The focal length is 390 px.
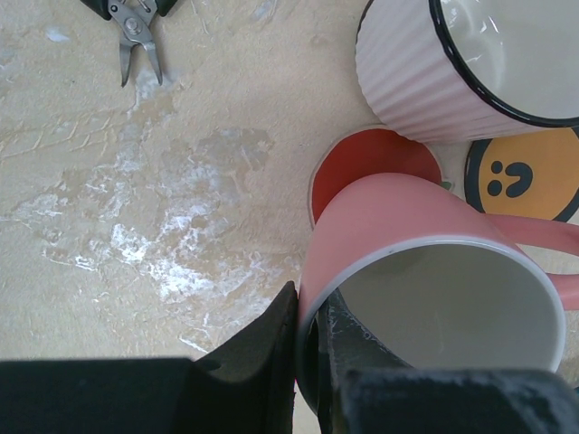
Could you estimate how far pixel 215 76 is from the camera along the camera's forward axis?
202mm

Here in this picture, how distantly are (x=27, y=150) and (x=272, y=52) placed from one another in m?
0.128

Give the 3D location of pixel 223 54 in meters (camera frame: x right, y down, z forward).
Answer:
(-0.033, -0.082, 0.201)

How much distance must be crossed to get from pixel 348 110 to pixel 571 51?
0.341 feet

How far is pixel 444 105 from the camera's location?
129 millimetres

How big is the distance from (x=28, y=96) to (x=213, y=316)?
13.9 cm

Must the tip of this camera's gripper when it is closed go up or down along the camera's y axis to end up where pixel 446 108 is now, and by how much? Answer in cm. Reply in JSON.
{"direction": "up", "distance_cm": 6.4}

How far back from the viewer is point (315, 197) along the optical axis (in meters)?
0.213

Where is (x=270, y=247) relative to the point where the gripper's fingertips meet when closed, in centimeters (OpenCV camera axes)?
(-1.9, -1.0, 6.7)

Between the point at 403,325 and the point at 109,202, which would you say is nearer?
the point at 403,325

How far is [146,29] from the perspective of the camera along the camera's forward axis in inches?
7.55

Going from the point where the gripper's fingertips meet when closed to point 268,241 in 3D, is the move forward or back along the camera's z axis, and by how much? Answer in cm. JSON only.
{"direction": "forward", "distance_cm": 6.6}

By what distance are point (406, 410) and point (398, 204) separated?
0.337 feet

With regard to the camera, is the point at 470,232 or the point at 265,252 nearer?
the point at 470,232

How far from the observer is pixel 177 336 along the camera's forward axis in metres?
0.217

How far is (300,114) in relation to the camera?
0.680 ft

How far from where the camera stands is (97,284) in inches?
8.28

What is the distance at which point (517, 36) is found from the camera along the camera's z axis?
0.204 m

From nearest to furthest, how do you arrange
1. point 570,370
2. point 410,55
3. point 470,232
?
point 470,232 → point 410,55 → point 570,370

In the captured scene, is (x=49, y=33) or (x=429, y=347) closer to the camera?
(x=429, y=347)

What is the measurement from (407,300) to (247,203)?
0.315 feet

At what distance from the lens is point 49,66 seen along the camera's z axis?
7.74 inches

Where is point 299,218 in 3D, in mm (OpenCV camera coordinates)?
(6, 1, 214)

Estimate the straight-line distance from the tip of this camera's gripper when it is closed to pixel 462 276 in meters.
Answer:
0.062

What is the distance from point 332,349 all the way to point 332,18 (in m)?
0.180

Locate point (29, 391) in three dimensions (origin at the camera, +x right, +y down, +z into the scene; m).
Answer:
(-0.021, 0.014, 0.034)

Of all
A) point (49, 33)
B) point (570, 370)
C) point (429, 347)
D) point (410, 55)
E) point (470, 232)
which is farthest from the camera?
point (570, 370)
